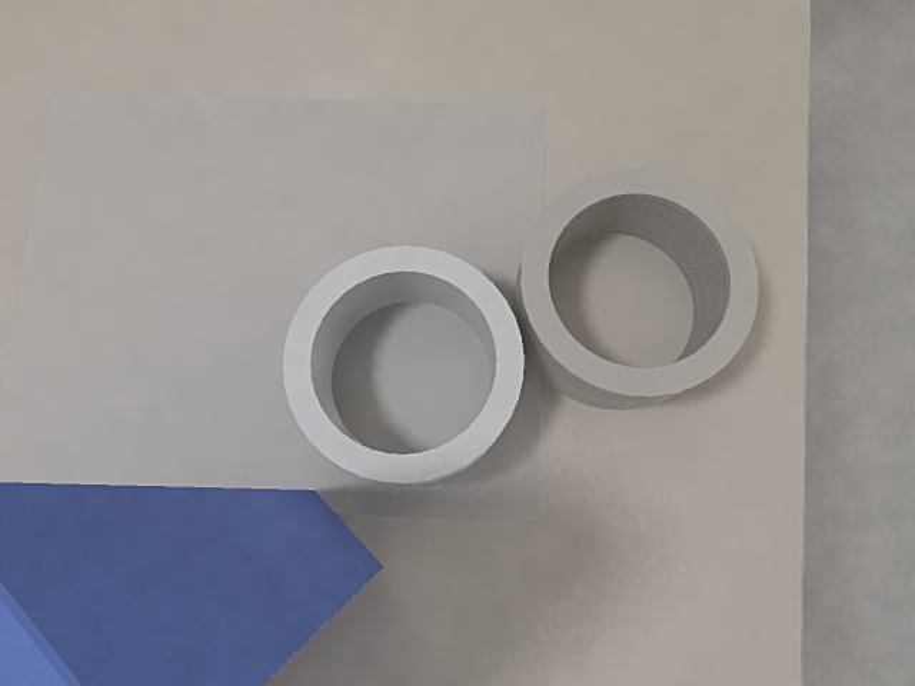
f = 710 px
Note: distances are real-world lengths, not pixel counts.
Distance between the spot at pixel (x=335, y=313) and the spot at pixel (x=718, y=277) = 167 mm
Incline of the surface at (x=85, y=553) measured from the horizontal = 90°
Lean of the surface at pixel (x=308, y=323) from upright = 90°
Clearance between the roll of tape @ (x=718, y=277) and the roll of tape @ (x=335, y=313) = 5 mm
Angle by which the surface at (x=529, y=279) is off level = 0°
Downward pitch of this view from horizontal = 78°
